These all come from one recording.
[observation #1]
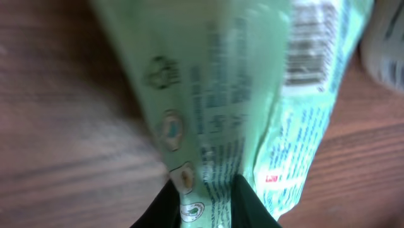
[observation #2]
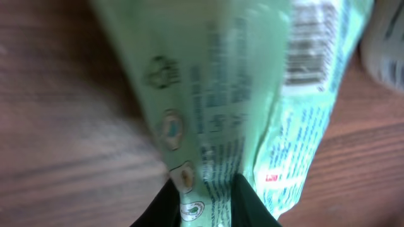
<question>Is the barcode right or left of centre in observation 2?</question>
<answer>right</answer>
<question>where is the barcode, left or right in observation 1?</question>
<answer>right</answer>
